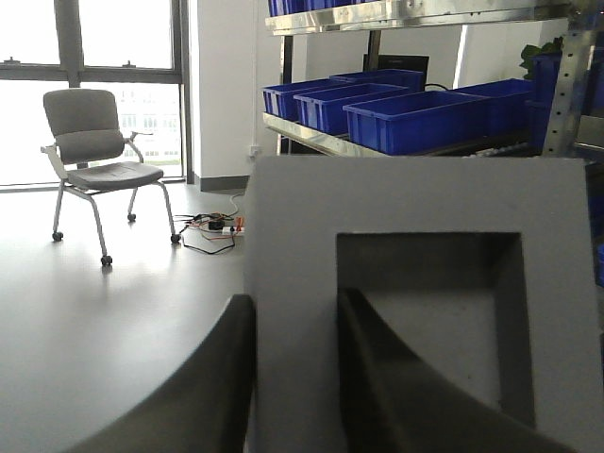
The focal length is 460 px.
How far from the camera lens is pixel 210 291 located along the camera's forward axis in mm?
2237

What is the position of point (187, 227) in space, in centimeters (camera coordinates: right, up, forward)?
(-66.9, -13.6, 297.1)

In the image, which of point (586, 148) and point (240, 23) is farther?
point (240, 23)

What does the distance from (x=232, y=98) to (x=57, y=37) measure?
1.28m

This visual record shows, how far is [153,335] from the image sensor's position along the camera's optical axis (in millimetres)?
1880

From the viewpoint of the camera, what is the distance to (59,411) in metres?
1.47

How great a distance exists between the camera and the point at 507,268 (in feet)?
0.38

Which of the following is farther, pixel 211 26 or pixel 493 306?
pixel 211 26

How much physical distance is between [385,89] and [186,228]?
4.896 ft

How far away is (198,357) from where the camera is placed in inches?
3.42

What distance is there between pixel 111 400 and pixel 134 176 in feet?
4.33

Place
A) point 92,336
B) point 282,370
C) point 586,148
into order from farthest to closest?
point 92,336
point 586,148
point 282,370

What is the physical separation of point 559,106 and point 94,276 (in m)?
2.11

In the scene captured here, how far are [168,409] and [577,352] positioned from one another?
93 millimetres

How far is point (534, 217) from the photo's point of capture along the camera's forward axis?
0.364ft

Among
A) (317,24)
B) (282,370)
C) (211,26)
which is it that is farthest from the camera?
(211,26)

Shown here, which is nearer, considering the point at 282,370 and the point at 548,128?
the point at 282,370

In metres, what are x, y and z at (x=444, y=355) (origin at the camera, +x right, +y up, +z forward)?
(0.038, -0.038, 0.118)

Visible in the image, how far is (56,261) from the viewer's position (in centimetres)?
249.3

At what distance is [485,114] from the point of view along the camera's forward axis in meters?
1.82

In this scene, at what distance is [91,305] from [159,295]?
295 millimetres

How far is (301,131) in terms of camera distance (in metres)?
2.39

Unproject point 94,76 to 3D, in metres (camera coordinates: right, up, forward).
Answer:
(-1.487, 0.980, 3.526)
